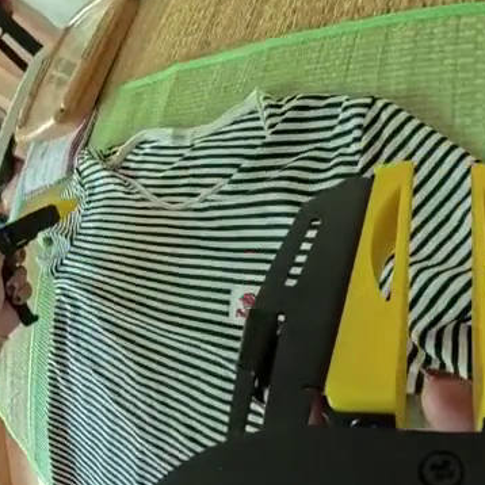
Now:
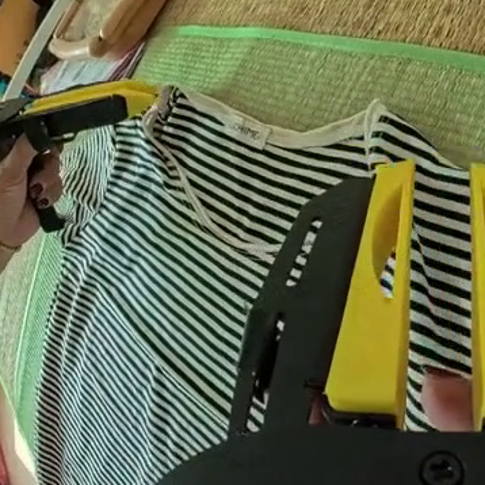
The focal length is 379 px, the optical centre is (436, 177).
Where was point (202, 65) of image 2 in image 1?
[143, 106]
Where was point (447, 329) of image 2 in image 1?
[311, 181]
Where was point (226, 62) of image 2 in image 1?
[160, 97]
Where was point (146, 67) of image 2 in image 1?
[101, 125]
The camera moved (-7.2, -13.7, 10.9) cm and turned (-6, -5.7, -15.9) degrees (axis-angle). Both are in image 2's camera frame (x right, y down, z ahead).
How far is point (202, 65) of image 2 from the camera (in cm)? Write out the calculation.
In image 1: (143, 106)
Lens distortion: too large to triangulate
Depth by eye ≈ 36.1 cm
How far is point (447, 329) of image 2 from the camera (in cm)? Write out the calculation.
In image 1: (311, 181)
Lens distortion: too large to triangulate
Depth by eye ≈ 20.1 cm
